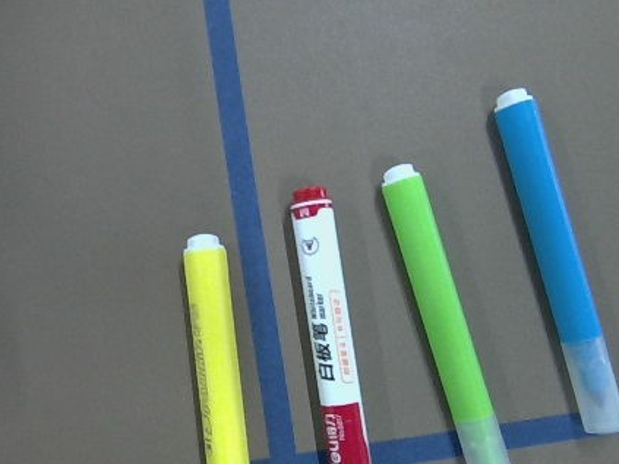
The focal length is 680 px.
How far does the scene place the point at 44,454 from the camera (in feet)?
0.793

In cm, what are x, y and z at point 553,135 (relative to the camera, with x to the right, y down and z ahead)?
(9.6, -3.8, 27.9)

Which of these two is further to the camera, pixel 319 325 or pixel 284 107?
pixel 284 107

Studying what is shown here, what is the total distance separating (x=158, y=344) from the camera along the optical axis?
0.825 ft

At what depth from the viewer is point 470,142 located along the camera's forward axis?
10.82 inches

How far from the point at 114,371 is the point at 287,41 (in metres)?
0.144

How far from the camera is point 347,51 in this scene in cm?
27.4

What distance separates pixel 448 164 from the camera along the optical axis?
10.73 inches

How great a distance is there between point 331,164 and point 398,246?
41 mm

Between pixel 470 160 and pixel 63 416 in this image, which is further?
pixel 470 160

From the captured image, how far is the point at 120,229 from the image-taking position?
0.255m

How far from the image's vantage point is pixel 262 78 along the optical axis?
10.57 inches

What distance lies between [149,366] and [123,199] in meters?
0.064

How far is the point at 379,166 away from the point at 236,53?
0.071 metres

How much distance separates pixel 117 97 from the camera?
26.1 cm

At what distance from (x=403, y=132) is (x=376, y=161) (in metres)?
0.016

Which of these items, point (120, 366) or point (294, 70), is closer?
point (120, 366)

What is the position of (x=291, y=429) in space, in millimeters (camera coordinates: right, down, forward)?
(-7, 75, 253)

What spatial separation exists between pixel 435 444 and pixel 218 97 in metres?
0.157

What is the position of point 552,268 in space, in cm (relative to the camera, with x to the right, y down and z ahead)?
(9.1, 1.4, 26.1)

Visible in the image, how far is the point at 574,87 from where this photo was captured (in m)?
0.282
